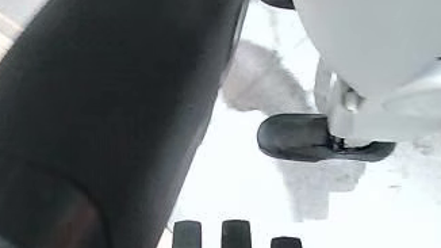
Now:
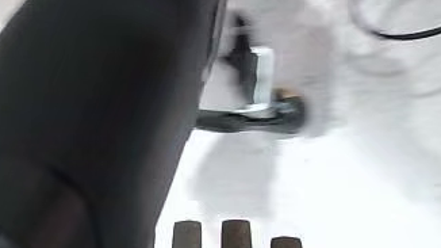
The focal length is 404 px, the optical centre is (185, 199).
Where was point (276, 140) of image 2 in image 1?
[360, 169]
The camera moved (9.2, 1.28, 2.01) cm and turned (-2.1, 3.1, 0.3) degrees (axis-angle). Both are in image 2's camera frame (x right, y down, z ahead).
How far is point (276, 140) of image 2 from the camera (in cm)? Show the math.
In image 1: (360, 169)
Lens distortion: small
Corrected for the turn = (360, 169) rotated by (2.1, -3.1, -0.3) degrees = (335, 154)
Disparity in x = 335 - 276 = 59 px
Pixels from centre = 335 - 185 = 150 px
Depth = (focal length * move right - pixels from centre * move ahead) / disparity = (404 * 9.2 - 150 * 2.01) / 59 = (3716.8 - 301.5) / 59 = 3415.3 / 59 = 57.9 cm
